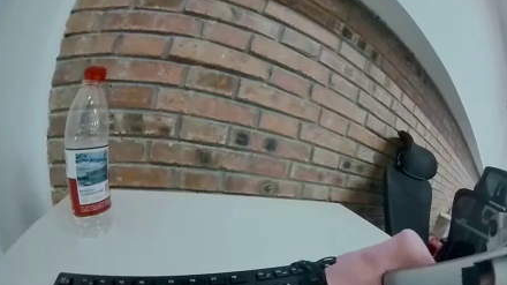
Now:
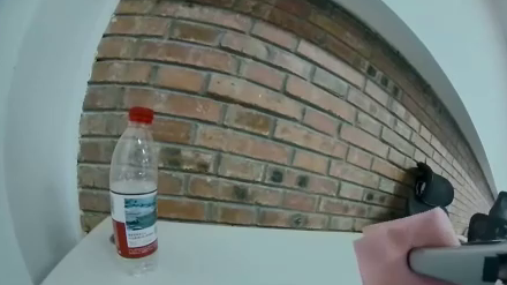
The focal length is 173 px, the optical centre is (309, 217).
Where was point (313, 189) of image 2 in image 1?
[283, 154]
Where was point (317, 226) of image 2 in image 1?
[289, 194]
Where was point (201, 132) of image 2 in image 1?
[162, 95]
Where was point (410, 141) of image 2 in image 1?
[391, 109]
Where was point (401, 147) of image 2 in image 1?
[381, 114]
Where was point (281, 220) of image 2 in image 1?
[249, 187]
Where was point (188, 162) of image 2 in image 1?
[149, 126]
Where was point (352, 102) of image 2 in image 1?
[324, 63]
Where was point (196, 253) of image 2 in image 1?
[153, 216]
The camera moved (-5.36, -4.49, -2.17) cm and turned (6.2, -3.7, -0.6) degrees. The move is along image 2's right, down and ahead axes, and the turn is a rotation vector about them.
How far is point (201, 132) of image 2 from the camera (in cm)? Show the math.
Match in image 1: (162, 95)
Lens distortion: too large to triangulate
Depth ≈ 32.9 cm
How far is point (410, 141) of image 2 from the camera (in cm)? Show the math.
Match in image 1: (391, 109)
Lens distortion: too large to triangulate
Depth ≈ 64.0 cm
